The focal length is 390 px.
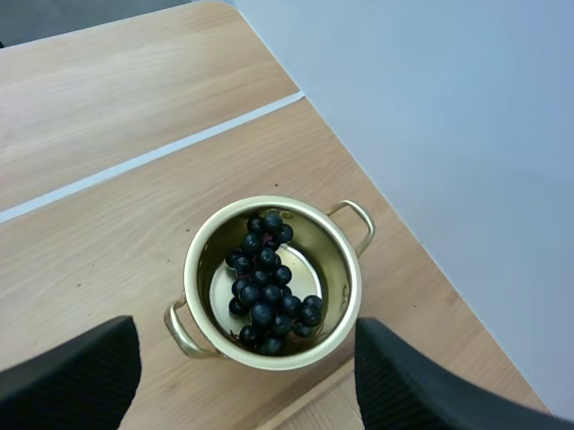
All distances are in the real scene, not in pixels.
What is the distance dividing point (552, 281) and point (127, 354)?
14.97 inches

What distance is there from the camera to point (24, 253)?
39.1cm

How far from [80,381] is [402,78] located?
39.5cm

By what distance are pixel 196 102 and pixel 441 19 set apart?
1.022 feet

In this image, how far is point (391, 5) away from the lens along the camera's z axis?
0.371 metres

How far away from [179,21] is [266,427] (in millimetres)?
548

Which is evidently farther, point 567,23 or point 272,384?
point 272,384

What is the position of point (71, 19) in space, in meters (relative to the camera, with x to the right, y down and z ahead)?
(-0.771, -0.701, 1.414)

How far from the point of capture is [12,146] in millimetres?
440

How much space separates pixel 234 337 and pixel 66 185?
25.3 centimetres

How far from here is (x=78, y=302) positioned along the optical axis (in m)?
0.381

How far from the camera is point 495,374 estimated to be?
1.407ft

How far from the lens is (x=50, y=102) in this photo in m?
0.475

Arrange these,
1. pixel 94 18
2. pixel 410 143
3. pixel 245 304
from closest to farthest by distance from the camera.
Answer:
1. pixel 245 304
2. pixel 410 143
3. pixel 94 18

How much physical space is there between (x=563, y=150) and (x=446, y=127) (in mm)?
106

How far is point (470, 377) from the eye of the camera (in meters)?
0.422

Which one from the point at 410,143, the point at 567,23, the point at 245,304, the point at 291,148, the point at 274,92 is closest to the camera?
the point at 567,23

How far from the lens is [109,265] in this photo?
40.2 cm

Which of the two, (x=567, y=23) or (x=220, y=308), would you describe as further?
(x=220, y=308)

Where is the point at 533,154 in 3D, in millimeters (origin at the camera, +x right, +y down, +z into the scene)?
(202, -50, 317)

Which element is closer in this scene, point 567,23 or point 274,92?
point 567,23

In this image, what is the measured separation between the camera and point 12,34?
1335 millimetres

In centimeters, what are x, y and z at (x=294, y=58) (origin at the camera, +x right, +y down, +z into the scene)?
(1.0, -21.6, 54.3)
